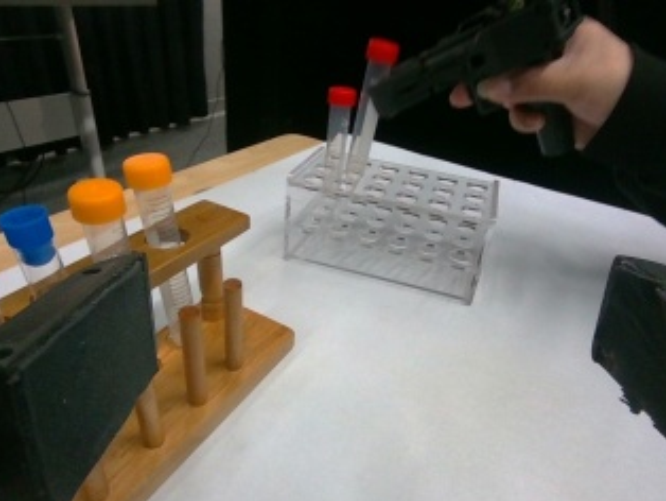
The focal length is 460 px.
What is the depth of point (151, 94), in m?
2.308
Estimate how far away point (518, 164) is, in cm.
103.3
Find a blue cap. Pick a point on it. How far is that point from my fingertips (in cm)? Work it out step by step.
Where the fingertips would meet: pixel (373, 282), depth ≈ 11.2 cm
Blue cap: pixel (22, 221), depth ≈ 17.0 cm
Ahead = object depth - fingertip depth = 17.0 - 11.2 = 5.8 cm
Right of the fingertips ≈ -12.5 cm
Down from the fingertips ≈ -1.9 cm
Straight-line distance = √(ahead² + right² + down²) = √(5.8² + (-12.5)² + (-1.9)²) = 13.9 cm
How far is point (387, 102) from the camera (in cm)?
32.1
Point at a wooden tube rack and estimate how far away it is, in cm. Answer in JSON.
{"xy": [138, 463], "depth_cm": 20.4}
